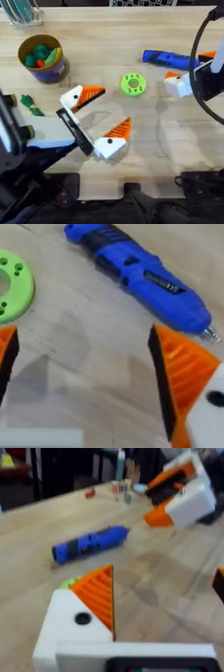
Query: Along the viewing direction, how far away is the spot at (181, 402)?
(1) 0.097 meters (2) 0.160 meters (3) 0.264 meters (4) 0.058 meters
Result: 2
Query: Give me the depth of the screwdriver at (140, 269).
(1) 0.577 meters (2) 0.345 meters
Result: 2
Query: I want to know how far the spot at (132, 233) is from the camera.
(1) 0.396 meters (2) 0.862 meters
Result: 1
